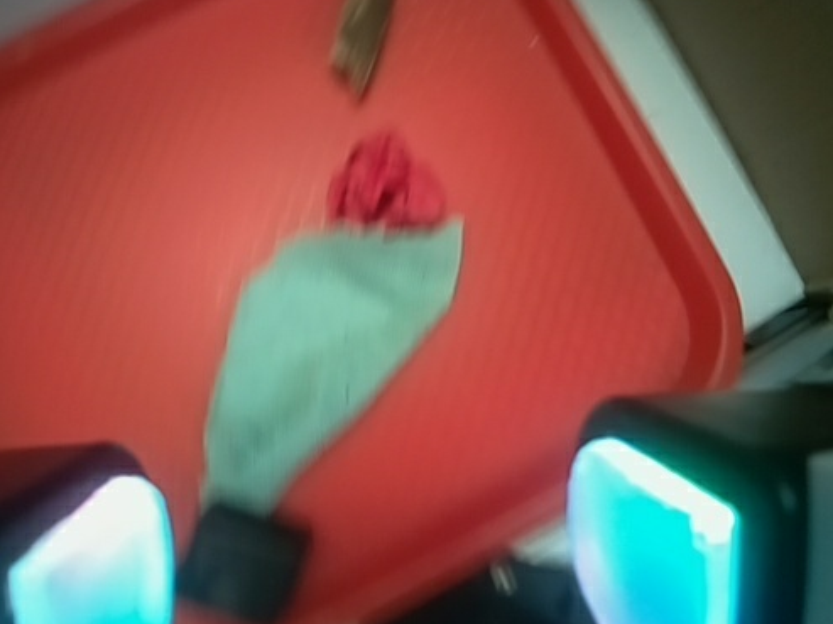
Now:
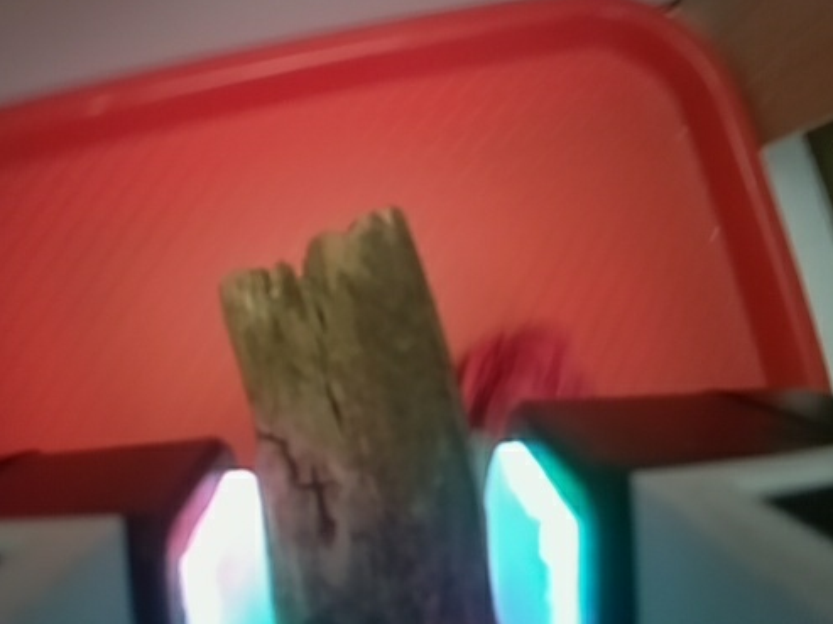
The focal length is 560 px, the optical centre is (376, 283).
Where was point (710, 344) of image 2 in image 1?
[555, 132]
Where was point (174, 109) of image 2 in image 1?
[83, 39]
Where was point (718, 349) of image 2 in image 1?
[564, 134]
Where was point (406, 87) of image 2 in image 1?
out of view
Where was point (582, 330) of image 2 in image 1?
[440, 141]
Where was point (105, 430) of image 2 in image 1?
[79, 291]
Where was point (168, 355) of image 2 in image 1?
[115, 225]
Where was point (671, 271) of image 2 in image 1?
[509, 79]
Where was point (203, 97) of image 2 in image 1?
[103, 25]
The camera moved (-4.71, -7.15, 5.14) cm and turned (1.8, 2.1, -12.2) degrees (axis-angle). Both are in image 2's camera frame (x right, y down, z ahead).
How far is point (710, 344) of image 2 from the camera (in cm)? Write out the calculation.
Same point in image 1: (555, 132)
Lens distortion: too large to triangulate
Estimated depth ≈ 22.4 cm
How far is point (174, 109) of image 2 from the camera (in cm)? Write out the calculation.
Same point in image 1: (83, 39)
Lens distortion: too large to triangulate
Estimated depth ≈ 20.5 cm
